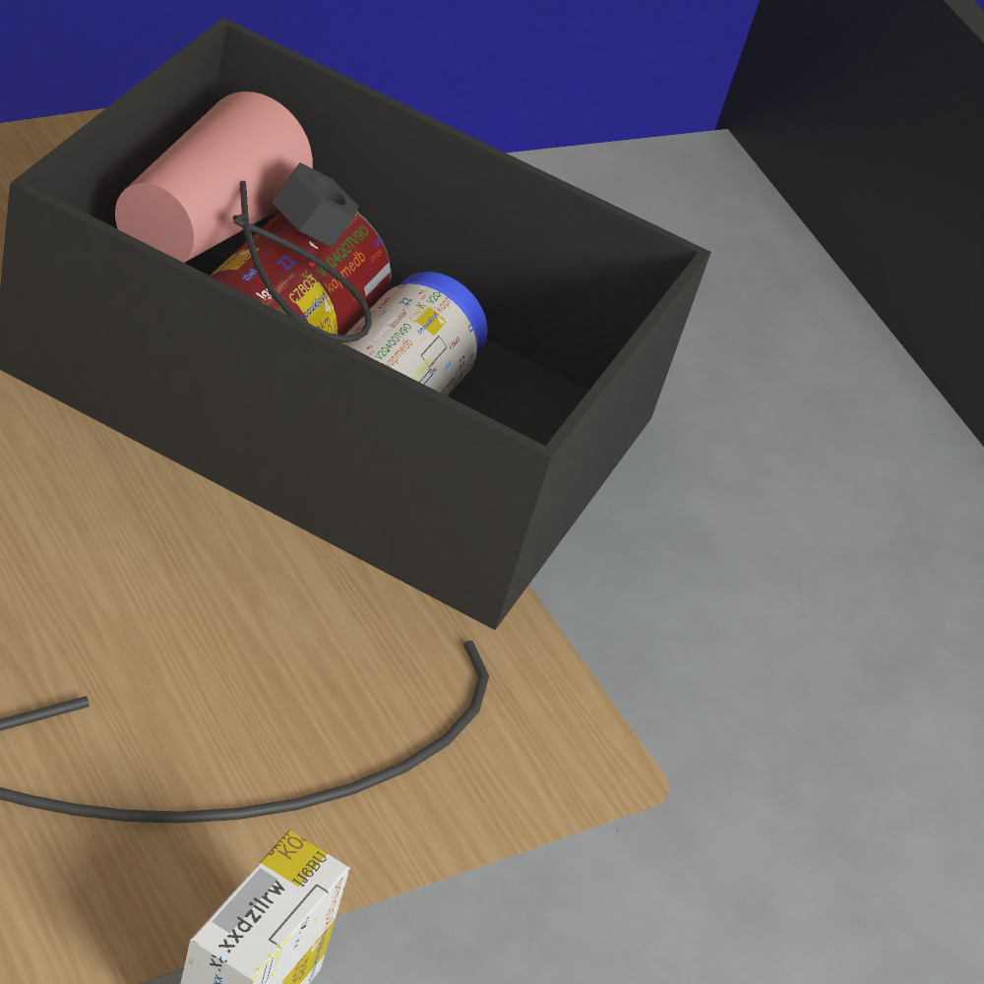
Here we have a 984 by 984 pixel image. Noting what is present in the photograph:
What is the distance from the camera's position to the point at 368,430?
1.119m

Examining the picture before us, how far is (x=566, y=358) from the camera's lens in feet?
4.250

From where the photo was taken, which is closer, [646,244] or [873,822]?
[873,822]

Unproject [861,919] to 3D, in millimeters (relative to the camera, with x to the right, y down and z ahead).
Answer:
(171, 198, 1077)

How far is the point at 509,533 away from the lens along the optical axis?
3.660 ft

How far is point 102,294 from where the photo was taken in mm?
1148

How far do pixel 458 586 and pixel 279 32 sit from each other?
1.673 meters

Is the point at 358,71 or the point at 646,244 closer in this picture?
the point at 646,244

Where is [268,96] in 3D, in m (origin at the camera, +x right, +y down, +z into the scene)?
(-0.120, -0.212, 1.251)

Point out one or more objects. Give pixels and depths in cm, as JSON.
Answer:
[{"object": "box", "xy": [272, 920], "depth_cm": 91.5}]

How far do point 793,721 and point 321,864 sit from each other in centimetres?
31.1

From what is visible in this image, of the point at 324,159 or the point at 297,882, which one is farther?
the point at 324,159

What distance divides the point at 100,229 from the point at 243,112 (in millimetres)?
148

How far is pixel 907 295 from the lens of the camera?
138.6cm

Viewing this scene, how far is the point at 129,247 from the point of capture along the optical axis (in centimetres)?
112.1

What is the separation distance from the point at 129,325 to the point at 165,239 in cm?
6.3

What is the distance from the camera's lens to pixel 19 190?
3.718ft

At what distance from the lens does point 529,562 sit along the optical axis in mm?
1157
